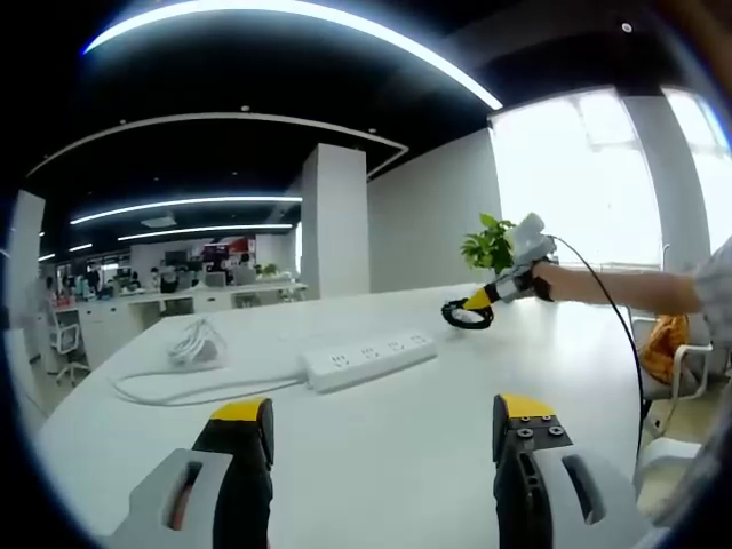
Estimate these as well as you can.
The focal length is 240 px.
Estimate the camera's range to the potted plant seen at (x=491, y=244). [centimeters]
About 94.3 cm.
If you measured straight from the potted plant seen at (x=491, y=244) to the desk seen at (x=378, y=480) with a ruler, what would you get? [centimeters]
That's roughly 99.9 cm.
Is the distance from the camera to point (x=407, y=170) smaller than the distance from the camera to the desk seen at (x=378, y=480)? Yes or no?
no
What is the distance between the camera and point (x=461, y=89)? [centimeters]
I'd say 180.3 cm.
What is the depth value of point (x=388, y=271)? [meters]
Approximately 3.946 m.
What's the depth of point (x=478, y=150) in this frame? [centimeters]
The camera is 235.2 cm from point (x=478, y=150).
